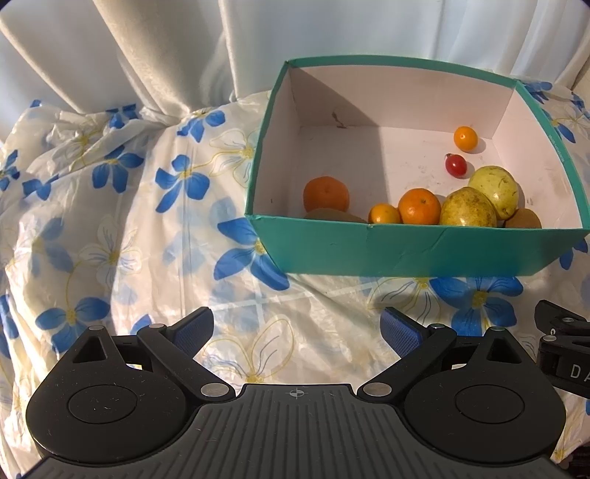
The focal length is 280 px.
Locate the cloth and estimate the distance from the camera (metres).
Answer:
(111,221), 0.326 metres

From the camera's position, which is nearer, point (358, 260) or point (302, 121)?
point (358, 260)

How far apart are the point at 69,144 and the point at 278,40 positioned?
35.1 centimetres

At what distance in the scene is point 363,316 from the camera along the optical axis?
23.6 centimetres

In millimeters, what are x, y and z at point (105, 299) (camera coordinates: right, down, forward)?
(-243, 72, 287)

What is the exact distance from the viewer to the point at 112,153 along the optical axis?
347 millimetres

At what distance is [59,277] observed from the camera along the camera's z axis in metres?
0.251

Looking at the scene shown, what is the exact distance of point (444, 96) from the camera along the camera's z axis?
10.22 inches

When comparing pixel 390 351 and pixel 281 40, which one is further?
pixel 281 40

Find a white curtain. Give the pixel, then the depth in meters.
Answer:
(148, 55), 0.269 meters

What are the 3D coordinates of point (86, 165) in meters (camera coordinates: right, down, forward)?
(-0.312, -0.116, 0.312)

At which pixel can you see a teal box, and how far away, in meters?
(406, 251), 0.185 meters

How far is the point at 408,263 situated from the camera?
0.207m

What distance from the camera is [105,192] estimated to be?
32.5cm

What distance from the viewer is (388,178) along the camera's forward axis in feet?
0.957

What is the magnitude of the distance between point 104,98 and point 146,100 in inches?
3.13

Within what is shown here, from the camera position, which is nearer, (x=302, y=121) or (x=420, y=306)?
(x=420, y=306)

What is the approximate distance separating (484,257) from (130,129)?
49.9cm

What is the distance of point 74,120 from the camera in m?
0.313

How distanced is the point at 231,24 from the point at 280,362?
37.8 cm
